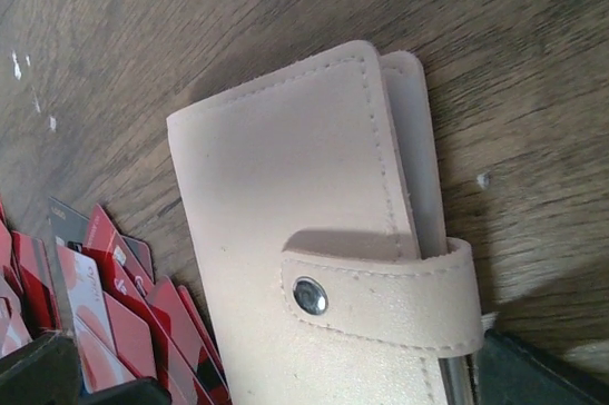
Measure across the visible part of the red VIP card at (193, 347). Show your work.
Real span ≈ 5.5 cm
Edges: (154, 285), (227, 401)
Span in pixels = sqrt((227 - 154)^2 + (401 - 285)^2) = 137 px
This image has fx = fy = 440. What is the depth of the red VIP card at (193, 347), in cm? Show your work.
Depth = focal length * real span / span in pixels = 440 * 5.5 / 137 = 17.7 cm
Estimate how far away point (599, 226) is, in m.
0.078
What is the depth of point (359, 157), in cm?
9.0
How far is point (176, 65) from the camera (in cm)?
14.5
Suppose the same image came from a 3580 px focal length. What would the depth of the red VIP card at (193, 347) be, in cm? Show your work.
Depth = focal length * real span / span in pixels = 3580 * 5.5 / 137 = 143.7 cm
